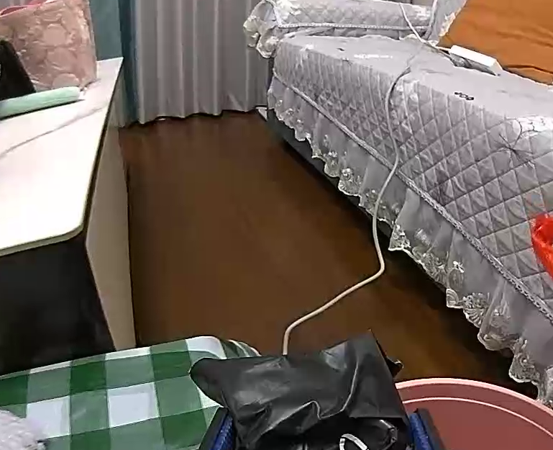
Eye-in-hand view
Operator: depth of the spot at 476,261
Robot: 64.5 cm, roughly.
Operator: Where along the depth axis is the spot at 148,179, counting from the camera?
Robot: The camera is 144.1 cm from the spot at 148,179.
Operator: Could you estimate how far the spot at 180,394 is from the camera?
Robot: Maybe 26.1 cm.
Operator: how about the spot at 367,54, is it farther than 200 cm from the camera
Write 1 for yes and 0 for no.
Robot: 0
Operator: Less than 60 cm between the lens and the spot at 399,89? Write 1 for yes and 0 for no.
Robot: 0
